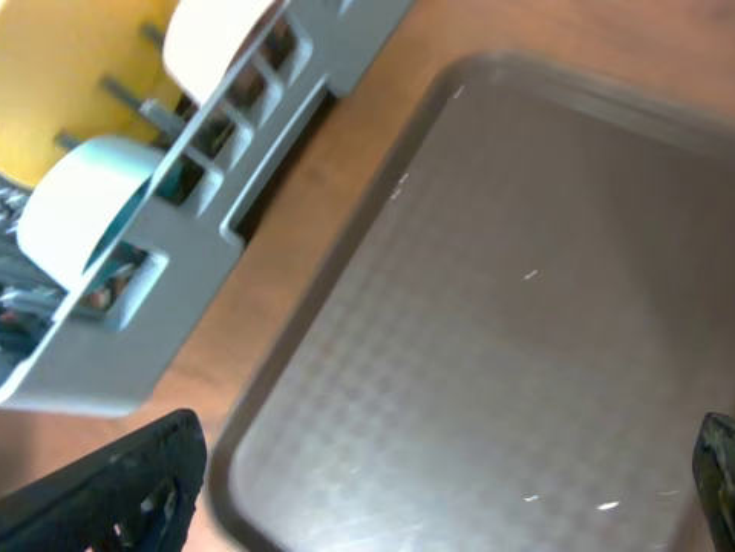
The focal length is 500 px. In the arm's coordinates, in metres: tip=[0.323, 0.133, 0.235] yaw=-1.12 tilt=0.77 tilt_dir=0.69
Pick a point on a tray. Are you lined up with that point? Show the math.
Tray: pixel (558, 298)
Spot straight below the gripper: (528, 443)
Offset right in the image ~ 0.024 m
Offset up in the image ~ 0.094 m
Image right, in the arm's axes = (cos(yaw), sin(yaw)) = (cos(-1.12), sin(-1.12)) = (0.436, -0.900)
Image up, in the arm's axes = (-sin(yaw), cos(yaw)) = (0.900, 0.436)
Move = offset right * image right + offset up * image up = 0.024 * (0.436, -0.900) + 0.094 * (0.900, 0.436) = (0.095, 0.019) m
New position = tip + move = (0.323, 0.133) + (0.095, 0.019) = (0.418, 0.152) m
Distance to move = sqrt(0.095**2 + 0.019**2) = 0.097 m
Lined up (within 0.02 m)? 0.097 >= 0.02, so no
